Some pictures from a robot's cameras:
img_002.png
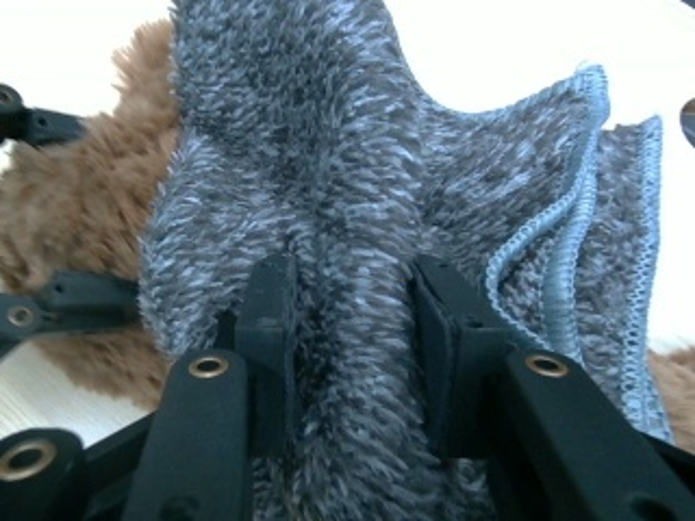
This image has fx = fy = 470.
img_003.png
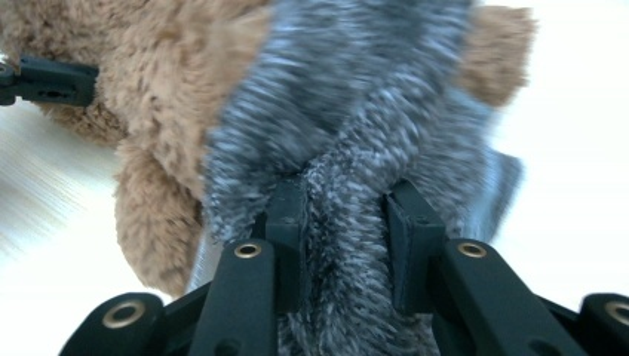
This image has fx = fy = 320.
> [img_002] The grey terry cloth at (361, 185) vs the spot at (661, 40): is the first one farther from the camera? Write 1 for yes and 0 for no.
0
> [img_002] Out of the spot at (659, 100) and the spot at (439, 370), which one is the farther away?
The spot at (659, 100).
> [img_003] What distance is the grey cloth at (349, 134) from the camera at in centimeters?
9.3 cm.
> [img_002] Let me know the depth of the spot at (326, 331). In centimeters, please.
9.2 cm.
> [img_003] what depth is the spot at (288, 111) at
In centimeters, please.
9.4 cm.
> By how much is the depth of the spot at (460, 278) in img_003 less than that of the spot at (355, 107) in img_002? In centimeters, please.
3.3 cm.
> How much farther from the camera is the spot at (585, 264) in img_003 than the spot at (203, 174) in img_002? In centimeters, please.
6.9 cm.
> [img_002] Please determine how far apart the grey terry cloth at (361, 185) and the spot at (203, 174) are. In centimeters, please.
4.0 cm.
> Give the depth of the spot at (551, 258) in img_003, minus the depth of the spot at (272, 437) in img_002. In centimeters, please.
10.6 cm.
